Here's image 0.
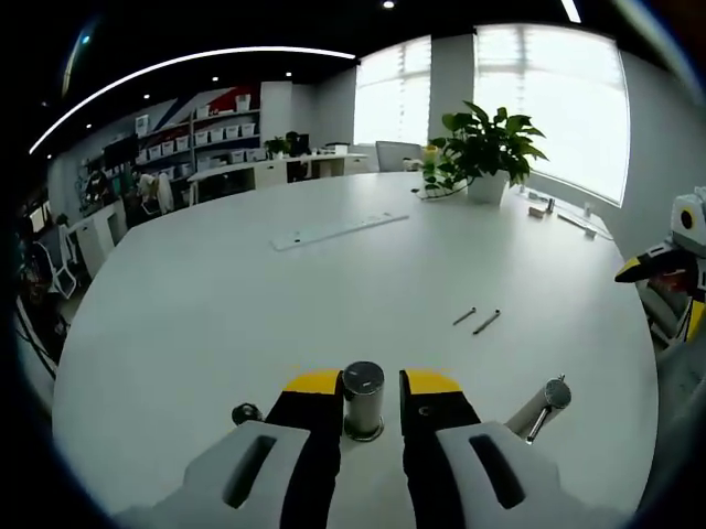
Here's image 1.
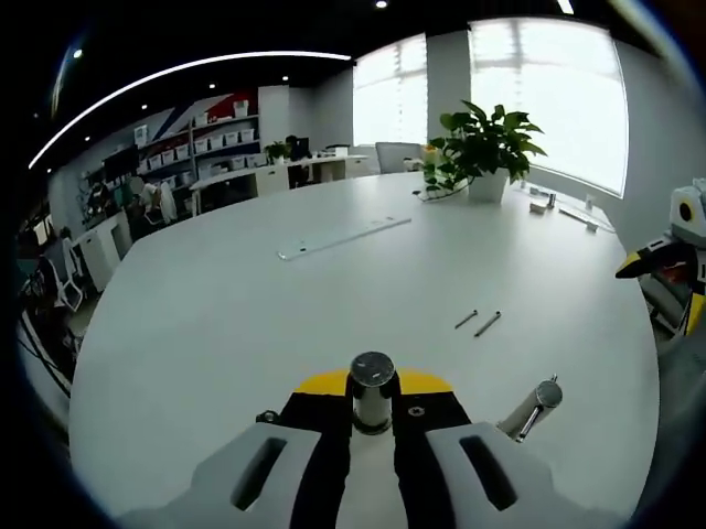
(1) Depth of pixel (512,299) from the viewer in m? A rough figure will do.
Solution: That's 0.26 meters.
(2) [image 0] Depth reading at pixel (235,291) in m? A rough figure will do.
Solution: About 0.25 meters from the camera.
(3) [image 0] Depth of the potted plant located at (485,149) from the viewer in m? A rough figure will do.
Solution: The potted plant located at (485,149) sits about 0.61 meters away.
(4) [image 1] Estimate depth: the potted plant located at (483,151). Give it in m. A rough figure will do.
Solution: About 0.62 meters from the camera.
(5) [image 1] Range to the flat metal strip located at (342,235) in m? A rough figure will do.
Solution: It's about 0.44 meters away.
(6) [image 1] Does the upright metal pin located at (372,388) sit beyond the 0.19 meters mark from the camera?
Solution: no
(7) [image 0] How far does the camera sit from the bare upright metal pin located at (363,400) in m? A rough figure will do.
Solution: The depth is 0.09 meters.
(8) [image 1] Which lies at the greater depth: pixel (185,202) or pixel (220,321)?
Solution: I think pixel (185,202).
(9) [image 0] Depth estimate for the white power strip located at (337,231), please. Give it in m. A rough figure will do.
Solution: About 0.42 meters from the camera.
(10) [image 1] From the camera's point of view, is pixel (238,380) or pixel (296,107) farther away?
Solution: My answer is pixel (296,107).
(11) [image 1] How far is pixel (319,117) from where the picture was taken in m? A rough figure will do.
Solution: Approximately 4.41 meters.
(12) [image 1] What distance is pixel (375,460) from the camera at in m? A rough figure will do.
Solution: Looks like 0.12 meters.
